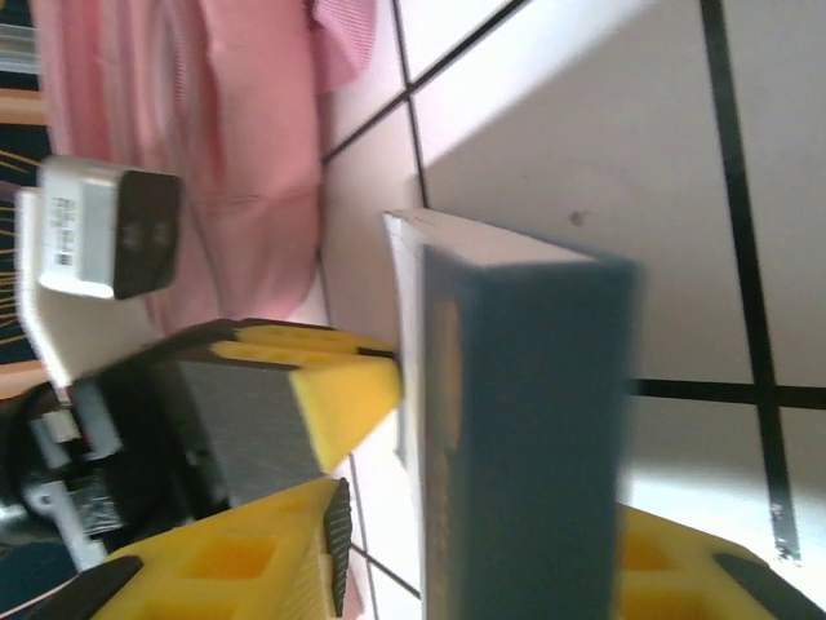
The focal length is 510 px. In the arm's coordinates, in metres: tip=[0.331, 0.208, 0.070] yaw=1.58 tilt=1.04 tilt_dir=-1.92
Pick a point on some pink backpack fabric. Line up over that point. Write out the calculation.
Pink backpack fabric: pixel (194, 89)
Spot straight below the gripper: (623, 434)
Gap right in the image ≈ -0.147 m
Gap up in the image ≈ 0.106 m
Image right, in the arm's axes = (cos(yaw), sin(yaw)) = (cos(1.58), sin(1.58)) = (-0.009, 1.000)
Image up, in the arm's axes = (-sin(yaw), cos(yaw)) = (-1.000, -0.009)
Move = gap right * image right + gap up * image up = -0.147 * (-0.009, 1.000) + 0.106 * (-1.000, -0.009) = (-0.105, -0.148) m
Goal = tip + move = (0.331, 0.208) + (-0.105, -0.148) = (0.226, 0.060) m
Distance to move = sqrt((-0.105)^2 + (-0.148)^2) = 0.181 m
Lined up before the move (within 0.02 m)? 0.181 >= 0.02, so no
